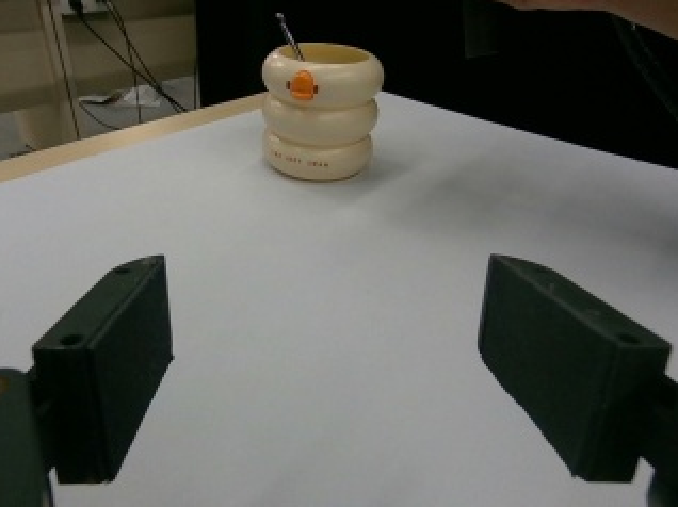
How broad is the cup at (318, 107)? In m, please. Width-wise, the cup at (318, 107) comes in at 0.098 metres.
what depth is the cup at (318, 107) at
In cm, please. The distance from the camera to the cup at (318, 107) is 36.9 centimetres.
